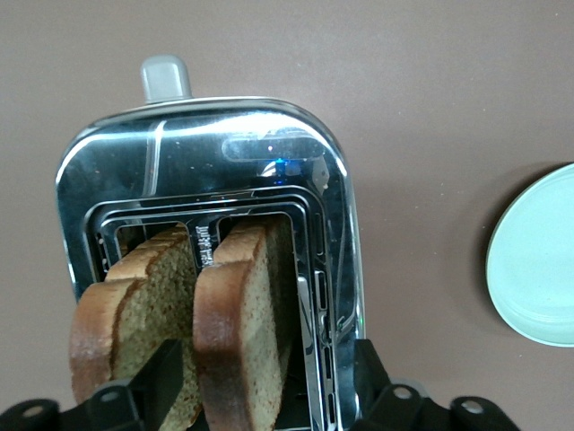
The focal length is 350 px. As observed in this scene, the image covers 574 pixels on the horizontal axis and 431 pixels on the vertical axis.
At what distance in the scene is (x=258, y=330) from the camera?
6.23 inches

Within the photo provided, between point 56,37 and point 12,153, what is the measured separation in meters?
0.123

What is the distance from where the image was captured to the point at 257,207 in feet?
0.550

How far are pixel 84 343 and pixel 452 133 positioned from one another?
33.6 cm

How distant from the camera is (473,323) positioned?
0.385 m

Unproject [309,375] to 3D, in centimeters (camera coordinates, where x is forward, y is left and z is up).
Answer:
(19.2, -1.1, -8.7)

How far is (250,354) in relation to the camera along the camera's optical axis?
0.484 feet

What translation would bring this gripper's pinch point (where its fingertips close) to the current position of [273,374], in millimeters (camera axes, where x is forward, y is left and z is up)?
(10, -2, -16)

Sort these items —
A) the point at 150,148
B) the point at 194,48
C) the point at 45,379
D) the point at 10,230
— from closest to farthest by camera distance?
the point at 150,148 < the point at 194,48 < the point at 10,230 < the point at 45,379

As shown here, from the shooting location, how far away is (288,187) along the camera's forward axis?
16.4 cm

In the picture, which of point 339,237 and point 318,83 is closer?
point 339,237

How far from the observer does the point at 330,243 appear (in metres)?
0.173

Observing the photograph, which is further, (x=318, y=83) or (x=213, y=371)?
(x=318, y=83)

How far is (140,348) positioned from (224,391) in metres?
0.047

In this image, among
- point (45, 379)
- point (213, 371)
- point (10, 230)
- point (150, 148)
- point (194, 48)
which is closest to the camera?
point (213, 371)

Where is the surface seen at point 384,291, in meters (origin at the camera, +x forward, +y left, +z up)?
(0.376, -0.102, -0.078)

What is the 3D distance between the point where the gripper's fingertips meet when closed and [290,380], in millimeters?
51

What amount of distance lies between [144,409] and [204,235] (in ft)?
0.261

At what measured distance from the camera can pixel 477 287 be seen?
1.225 feet

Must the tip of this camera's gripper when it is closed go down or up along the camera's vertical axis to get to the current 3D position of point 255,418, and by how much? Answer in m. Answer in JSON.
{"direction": "down", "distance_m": 0.024}

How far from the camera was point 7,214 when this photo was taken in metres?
0.358

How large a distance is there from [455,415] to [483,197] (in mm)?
302

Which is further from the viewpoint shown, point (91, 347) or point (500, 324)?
point (500, 324)

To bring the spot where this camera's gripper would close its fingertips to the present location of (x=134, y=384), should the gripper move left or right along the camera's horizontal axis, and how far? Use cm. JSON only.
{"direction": "left", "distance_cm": 4.2}

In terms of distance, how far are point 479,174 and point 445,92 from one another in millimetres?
87

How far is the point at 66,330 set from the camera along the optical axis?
0.393 meters

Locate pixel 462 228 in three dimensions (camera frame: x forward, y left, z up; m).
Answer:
(0.357, -0.178, -0.009)
